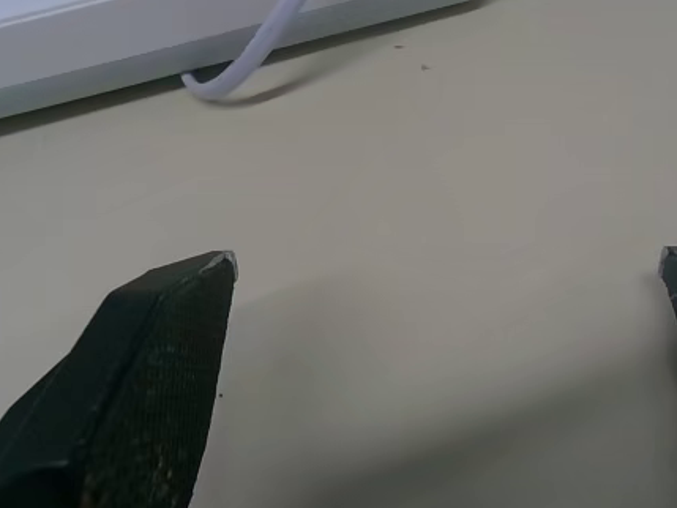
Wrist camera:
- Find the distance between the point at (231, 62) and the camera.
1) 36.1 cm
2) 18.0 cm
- 2
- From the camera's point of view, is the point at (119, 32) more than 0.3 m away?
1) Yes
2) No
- 2
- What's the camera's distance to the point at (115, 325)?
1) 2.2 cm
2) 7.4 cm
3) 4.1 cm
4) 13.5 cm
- 2
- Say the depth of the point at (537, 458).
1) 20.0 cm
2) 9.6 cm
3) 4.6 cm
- 2
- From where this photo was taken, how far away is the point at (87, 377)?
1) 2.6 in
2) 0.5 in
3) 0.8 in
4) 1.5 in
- 1
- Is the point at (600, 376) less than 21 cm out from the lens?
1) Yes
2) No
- 1
